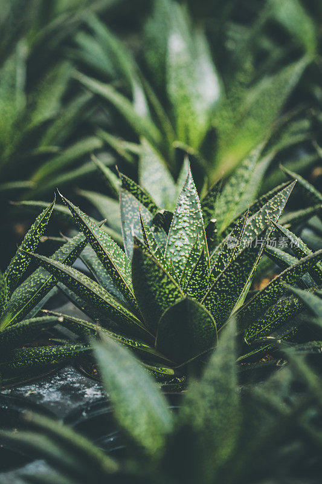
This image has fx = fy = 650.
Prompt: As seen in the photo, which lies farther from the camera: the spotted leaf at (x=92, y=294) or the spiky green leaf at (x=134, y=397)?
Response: the spotted leaf

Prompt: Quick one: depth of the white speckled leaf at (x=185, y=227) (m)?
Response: 0.388 m

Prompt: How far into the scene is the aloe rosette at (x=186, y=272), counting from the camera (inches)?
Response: 14.5 in

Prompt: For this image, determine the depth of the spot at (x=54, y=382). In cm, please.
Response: 36.9 cm

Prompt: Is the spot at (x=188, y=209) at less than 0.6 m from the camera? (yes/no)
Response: yes

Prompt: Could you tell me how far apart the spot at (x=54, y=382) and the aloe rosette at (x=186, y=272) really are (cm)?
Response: 9.8 cm

